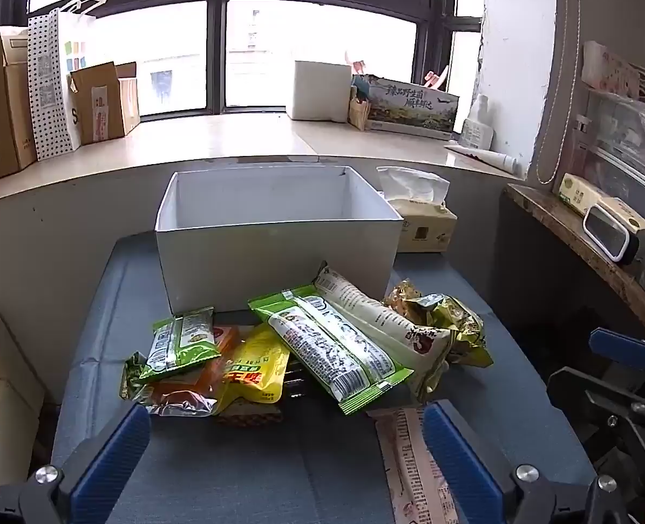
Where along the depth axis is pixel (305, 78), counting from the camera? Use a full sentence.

The estimated depth of pixel (305, 78) from the camera is 81.8 cm.

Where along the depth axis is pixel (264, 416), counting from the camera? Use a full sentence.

The estimated depth of pixel (264, 416) from the camera is 27.3 cm.

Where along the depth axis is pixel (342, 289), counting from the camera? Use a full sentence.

The estimated depth of pixel (342, 289) from the camera is 35.0 cm.

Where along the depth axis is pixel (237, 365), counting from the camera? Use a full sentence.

The estimated depth of pixel (237, 365) from the camera is 28.0 cm.

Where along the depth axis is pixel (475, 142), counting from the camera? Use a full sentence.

The estimated depth of pixel (475, 142) from the camera is 82.4 cm.

